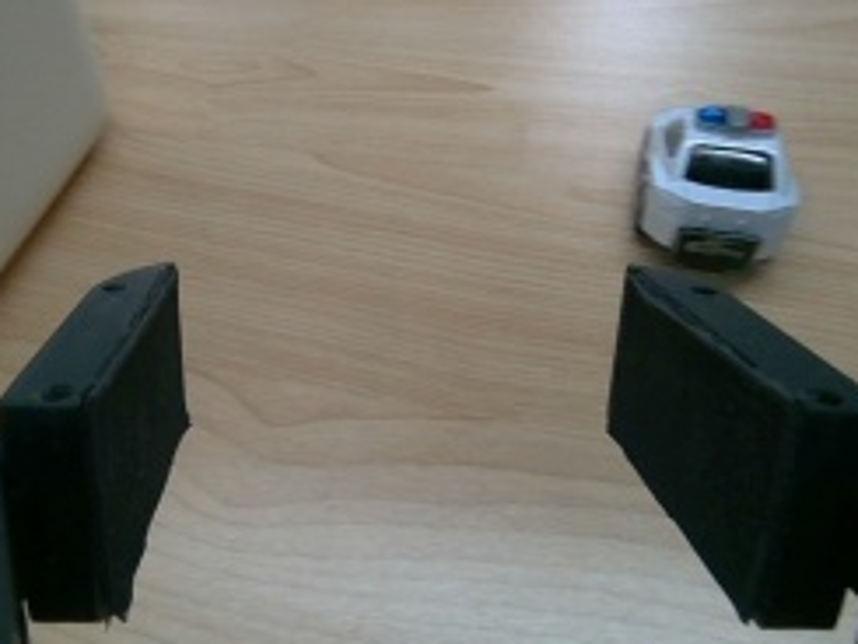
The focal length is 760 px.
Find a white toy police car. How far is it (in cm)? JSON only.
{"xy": [716, 183], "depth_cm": 21.8}
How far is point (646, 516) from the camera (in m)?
0.18
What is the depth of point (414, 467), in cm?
19.8
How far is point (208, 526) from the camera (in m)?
0.19
